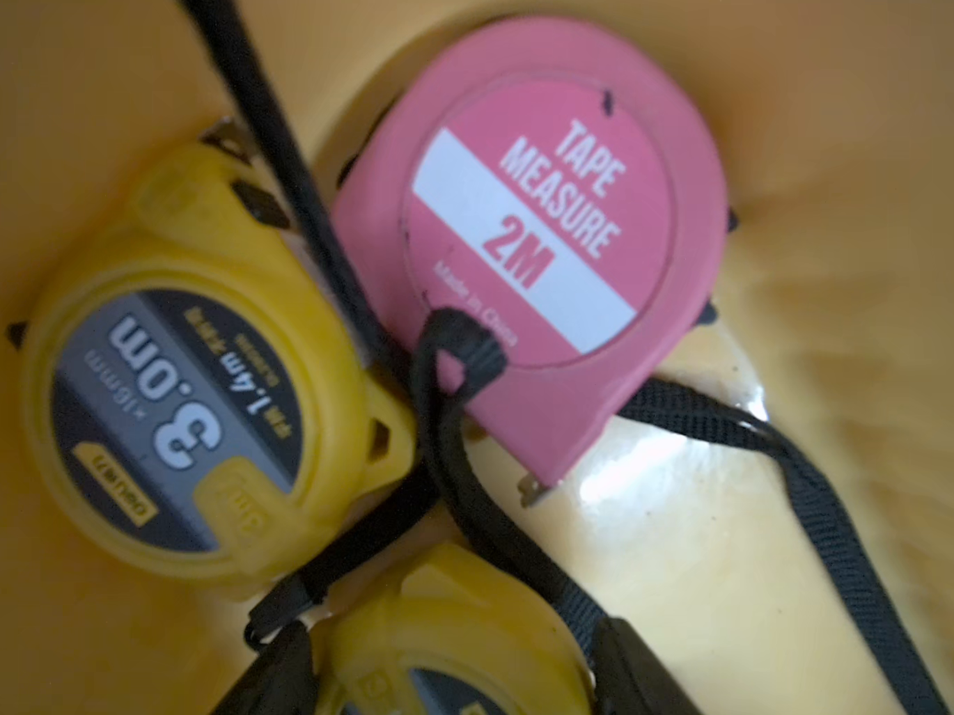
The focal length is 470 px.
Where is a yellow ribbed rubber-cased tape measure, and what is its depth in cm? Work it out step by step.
Pixel: (212, 423)
Endpoints: (44, 479), (327, 301)
Apparent size = √((327 - 44)² + (479 - 301)²) = 334 px
Physical size ≈ 5.3 cm
Depth = focal length × physical size / apparent size = 470 × 5.3 / 334 = 7.5 cm
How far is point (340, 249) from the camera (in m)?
0.074
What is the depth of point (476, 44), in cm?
6.9
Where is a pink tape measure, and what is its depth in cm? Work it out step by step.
Pixel: (532, 202)
Endpoints: (399, 99), (675, 344)
Apparent size = √((675 - 399)² + (344 - 99)²) = 369 px
Physical size ≈ 5.5 cm
Depth = focal length × physical size / apparent size = 470 × 5.5 / 369 = 7.0 cm
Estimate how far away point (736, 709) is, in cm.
11.8
